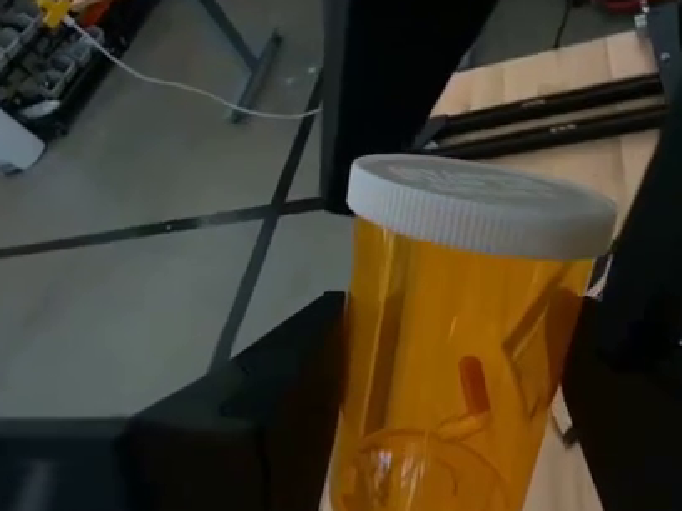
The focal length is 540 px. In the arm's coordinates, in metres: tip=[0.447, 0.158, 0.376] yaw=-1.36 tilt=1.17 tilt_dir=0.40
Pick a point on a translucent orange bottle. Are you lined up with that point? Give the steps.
Translucent orange bottle: pixel (465, 346)
Where the gripper would land, going straight down: (458, 321)
Error right in the image ≈ 0.006 m
Error up in the image ≈ -0.019 m
Image right, in the arm's axes = (cos(yaw), sin(yaw)) = (cos(-1.36), sin(-1.36)) = (0.209, -0.978)
Image up, in the arm's axes = (-sin(yaw), cos(yaw)) = (0.978, 0.209)
Move = error right · image right + error up · image up = 0.006 · (0.209, -0.978) + (-0.019) · (0.978, 0.209) = (-0.017, -0.010) m
New position = tip + move = (0.447, 0.158) + (-0.017, -0.010) = (0.430, 0.148) m
Length of the move = √((-0.017)² + (-0.010)²) = 0.01972 m
Lined up (within 0.02 m)? 0.01972 < 0.02, so yes
